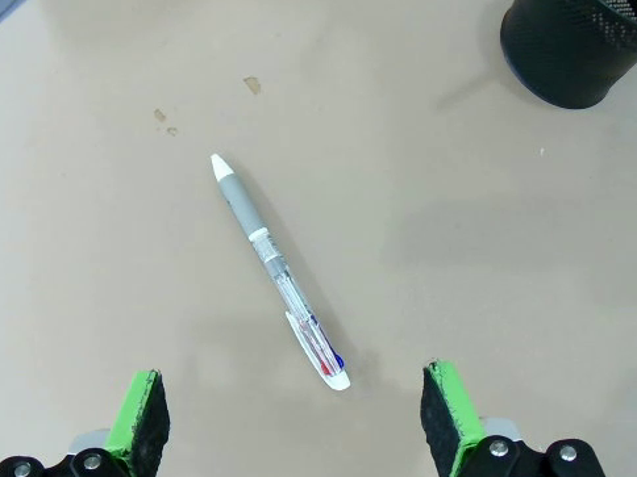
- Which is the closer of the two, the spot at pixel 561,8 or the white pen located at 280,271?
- The spot at pixel 561,8.
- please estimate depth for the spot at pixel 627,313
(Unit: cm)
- 23.5 cm.
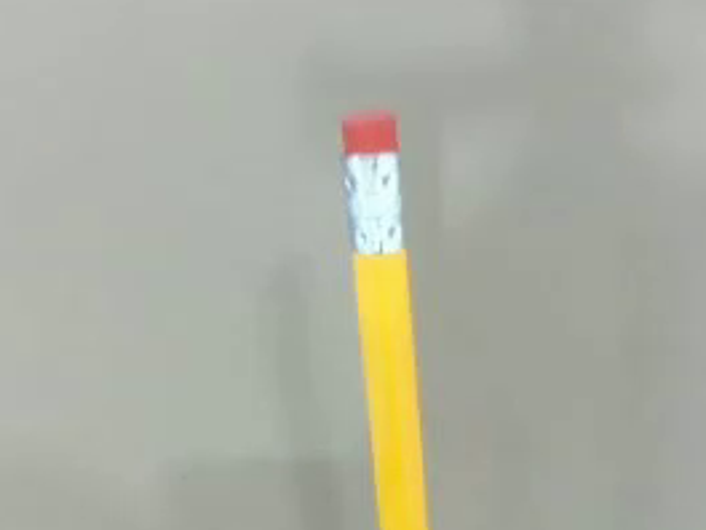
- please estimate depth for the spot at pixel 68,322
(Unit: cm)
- 17.8 cm.
